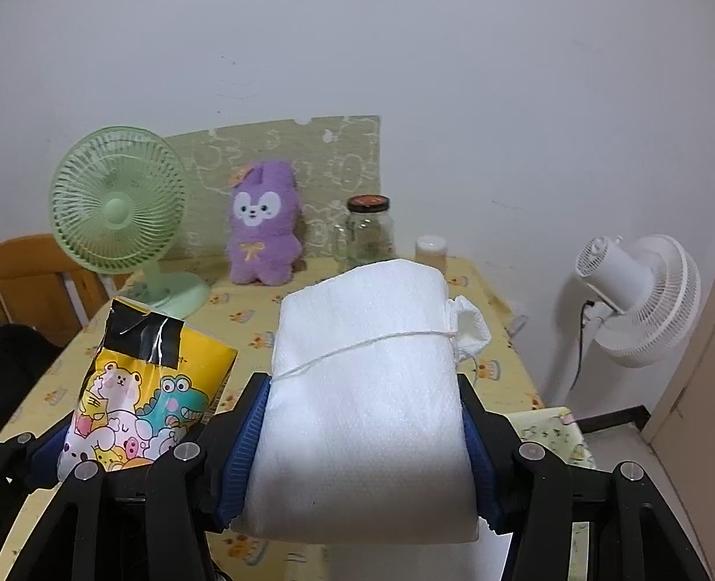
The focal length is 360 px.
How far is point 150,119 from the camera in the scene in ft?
1.889

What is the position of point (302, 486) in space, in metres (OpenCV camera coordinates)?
(-0.014, 0.051, 0.083)

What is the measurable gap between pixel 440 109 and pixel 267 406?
0.629 metres

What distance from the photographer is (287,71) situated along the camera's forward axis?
55.0 centimetres

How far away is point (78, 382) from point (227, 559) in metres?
0.357

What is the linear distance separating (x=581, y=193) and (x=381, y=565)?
76.1 cm

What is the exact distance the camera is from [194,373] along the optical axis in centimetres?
11.2

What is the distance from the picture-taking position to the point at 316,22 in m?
0.504

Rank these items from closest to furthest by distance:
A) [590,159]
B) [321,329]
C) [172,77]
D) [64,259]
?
[321,329] < [172,77] < [590,159] < [64,259]

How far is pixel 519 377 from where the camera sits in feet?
1.310

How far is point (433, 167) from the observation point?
0.637 metres

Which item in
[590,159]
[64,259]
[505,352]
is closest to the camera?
[505,352]

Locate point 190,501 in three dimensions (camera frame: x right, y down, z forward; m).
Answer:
(-0.036, 0.046, 0.062)

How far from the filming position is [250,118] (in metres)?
0.592

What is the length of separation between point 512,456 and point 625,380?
4.087 feet

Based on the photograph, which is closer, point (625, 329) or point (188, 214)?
point (625, 329)

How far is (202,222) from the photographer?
2.263ft

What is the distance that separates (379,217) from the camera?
1.879ft

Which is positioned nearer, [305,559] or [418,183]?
[305,559]

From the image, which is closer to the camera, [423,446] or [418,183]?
[423,446]

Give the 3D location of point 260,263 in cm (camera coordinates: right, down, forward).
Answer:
(-16.8, -4.7, 60.6)

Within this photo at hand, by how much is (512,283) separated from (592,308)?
0.198 metres

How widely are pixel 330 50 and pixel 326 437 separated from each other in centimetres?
64.2
